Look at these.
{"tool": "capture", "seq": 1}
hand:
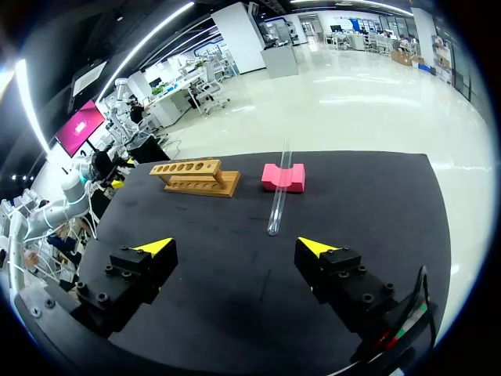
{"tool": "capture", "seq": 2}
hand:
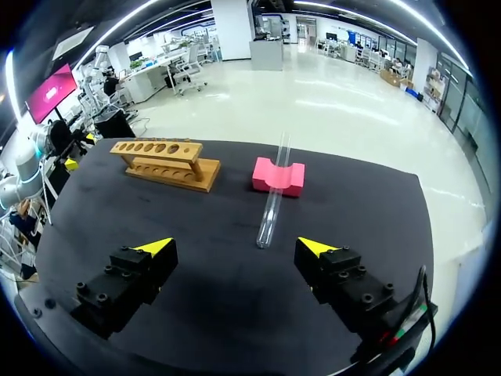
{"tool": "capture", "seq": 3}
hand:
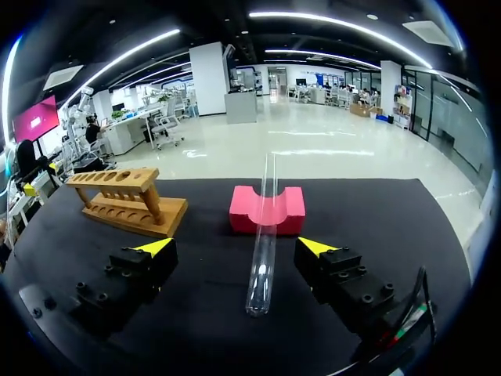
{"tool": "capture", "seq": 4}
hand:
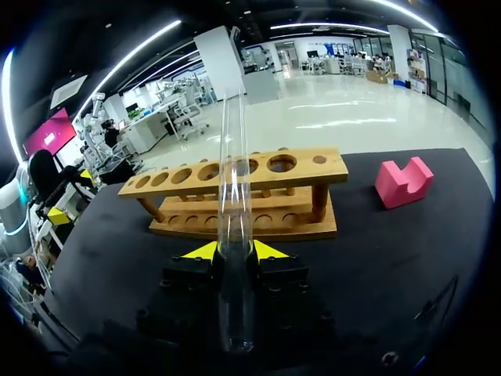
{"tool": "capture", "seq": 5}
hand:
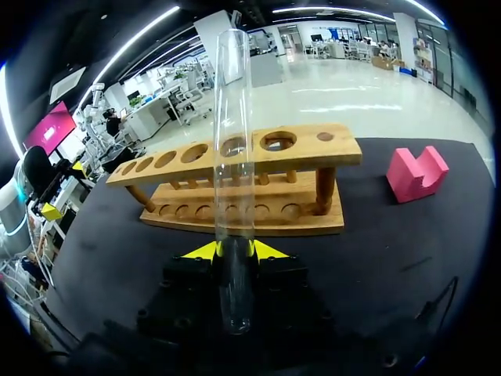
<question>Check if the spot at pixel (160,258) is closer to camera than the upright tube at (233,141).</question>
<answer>No.</answer>
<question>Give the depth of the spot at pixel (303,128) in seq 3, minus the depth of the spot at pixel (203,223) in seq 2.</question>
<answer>2.79 meters.</answer>
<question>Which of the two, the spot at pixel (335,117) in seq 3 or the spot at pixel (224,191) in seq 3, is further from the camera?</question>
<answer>The spot at pixel (335,117) in seq 3.</answer>
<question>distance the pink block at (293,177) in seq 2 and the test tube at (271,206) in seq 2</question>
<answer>Approx. 0.06 meters.</answer>
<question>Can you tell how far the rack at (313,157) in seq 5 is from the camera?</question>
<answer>Approx. 0.08 meters.</answer>
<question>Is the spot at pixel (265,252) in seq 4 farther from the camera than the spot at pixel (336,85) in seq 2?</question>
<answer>No.</answer>
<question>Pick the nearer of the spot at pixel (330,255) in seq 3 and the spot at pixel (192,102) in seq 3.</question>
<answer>The spot at pixel (330,255) in seq 3.</answer>
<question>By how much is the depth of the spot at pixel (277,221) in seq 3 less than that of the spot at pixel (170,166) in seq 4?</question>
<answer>2.05 meters.</answer>
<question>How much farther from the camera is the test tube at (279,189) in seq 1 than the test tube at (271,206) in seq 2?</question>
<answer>0.07 meters.</answer>
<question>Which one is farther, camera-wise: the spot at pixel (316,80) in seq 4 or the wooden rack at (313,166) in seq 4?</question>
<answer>The spot at pixel (316,80) in seq 4.</answer>
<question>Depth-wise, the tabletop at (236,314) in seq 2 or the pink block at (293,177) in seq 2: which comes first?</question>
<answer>The tabletop.</answer>
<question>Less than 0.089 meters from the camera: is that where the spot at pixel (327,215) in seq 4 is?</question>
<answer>No.</answer>
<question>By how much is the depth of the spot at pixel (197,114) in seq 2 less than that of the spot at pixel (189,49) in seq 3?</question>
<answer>1.51 meters.</answer>
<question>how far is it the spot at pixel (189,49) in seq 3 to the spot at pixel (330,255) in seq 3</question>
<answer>Approx. 5.51 meters.</answer>
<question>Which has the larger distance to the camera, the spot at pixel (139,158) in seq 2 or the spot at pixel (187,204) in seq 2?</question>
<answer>The spot at pixel (139,158) in seq 2.</answer>
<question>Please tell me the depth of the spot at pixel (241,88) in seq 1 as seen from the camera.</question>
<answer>Approx. 3.45 meters.</answer>
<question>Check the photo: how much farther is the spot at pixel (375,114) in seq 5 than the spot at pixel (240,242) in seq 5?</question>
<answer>Approx. 1.38 meters.</answer>
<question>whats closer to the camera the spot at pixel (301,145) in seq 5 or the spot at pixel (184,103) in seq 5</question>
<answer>The spot at pixel (301,145) in seq 5.</answer>
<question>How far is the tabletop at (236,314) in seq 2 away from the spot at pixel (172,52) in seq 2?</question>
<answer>Approx. 5.13 meters.</answer>
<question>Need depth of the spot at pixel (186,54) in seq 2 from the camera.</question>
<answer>Approx. 2.63 meters.</answer>
